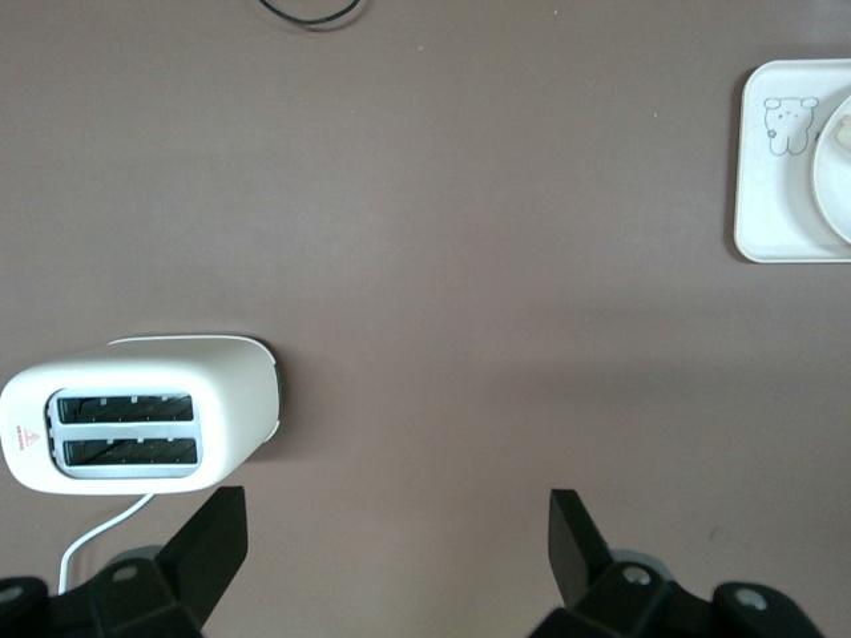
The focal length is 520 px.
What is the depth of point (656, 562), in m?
0.647
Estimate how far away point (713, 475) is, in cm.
63.2
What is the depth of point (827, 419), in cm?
62.0
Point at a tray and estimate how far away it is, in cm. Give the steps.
Position in the image: (777, 201)
Edge pixels: (792, 61), (792, 262)
Span in pixels = 262 − 61 = 201 px
True span ≈ 22.2 cm
Distance from the camera = focal length × true span / span in pixels = 520 × 22.2 / 201 = 57.4 cm
